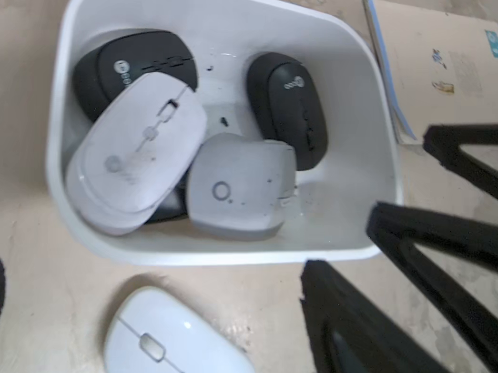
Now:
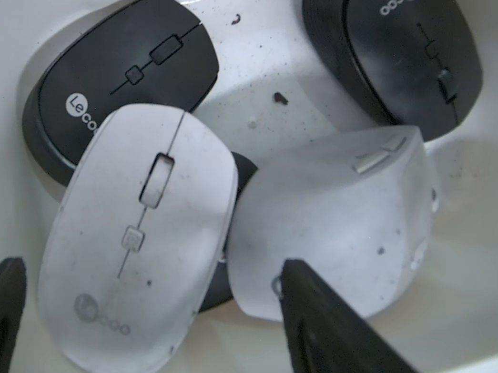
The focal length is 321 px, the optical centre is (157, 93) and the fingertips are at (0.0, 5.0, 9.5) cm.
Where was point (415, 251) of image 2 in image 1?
[285, 193]
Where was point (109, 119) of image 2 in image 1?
[147, 74]
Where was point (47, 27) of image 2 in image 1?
[108, 25]
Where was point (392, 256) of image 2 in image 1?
[274, 187]
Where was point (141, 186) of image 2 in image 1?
[159, 110]
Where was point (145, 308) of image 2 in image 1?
[147, 172]
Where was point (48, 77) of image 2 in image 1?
[105, 48]
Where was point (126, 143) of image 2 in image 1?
[153, 89]
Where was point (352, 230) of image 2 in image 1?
[258, 164]
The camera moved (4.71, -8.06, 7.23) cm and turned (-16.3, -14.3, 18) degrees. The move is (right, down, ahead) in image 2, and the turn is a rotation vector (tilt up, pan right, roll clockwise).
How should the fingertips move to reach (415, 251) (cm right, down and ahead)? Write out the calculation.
In image 1: (285, 193)
Lens distortion: small
With the camera's turn undone = (285, 193) rotated by (16.3, 14.3, -18) degrees = (398, 45)
Parallax in y = 45 - 251 = -206 px
Pixels from centre = 45 - 93 = -48 px
Depth = (focal length * move down - pixels from centre * move ahead) / parallax = (321 * (-8.06) - (-48) * 7.23) / (-206) = (-2587.26 - (-347.04)) / (-206) = -2240.22 / (-206) = 10.9 cm
Right of the camera ≈ 8.8 cm
Down from the camera ≈ 5.0 cm
From the fingertips = (right, down, depth) - fingertips = (8.8, 5.0, 10.9) - (0.0, 5.0, 9.5) = (8.8, 0.0, 1.4) cm
Would closing now pinch that exact spot? no
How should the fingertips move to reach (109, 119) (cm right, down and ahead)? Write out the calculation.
In image 1: (147, 74)
Lens distortion: small
With the camera's turn undone = (147, 74) rotated by (16.3, 14.3, -18) degrees = (208, -31)
Parallax in y = -31 - 119 = -150 px
Pixels from centre = -31 - 93 = -124 px
Depth = (focal length * move down - pixels from centre * move ahead) / parallax = (321 * (-8.06) - (-124) * 7.23) / (-150) = (-2587.26 - (-896.52)) / (-150) = -1690.74 / (-150) = 11.3 cm
Right of the camera = (x - centre x) * depth / focal length = (109 - 157) * 11.3 / 321 = -1.7 cm
Down from the camera = (y - centre y) * depth / focal length = (119 - 93) * 11.3 / 321 = 0.9 cm
From the fingertips = (right, down, depth) - fingertips = (-1.7, 0.9, 11.3) - (0.0, 5.0, 9.5) = (-1.7, -4.1, 1.8) cm
Would closing now pinch that exact spot? no
